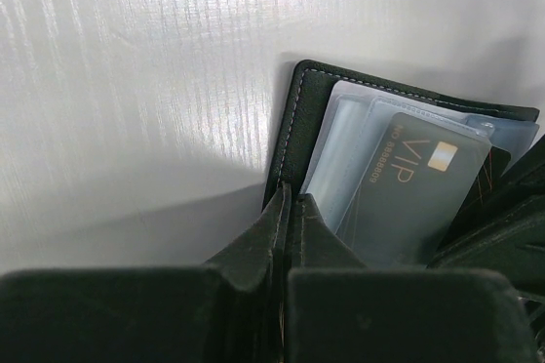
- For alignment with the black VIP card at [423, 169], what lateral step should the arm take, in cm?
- Right: 4.7 centimetres.
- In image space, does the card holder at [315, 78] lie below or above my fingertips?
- Above.
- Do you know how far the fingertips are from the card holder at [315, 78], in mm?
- 48 millimetres.
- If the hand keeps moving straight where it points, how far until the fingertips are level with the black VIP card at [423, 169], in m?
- 0.005 metres.
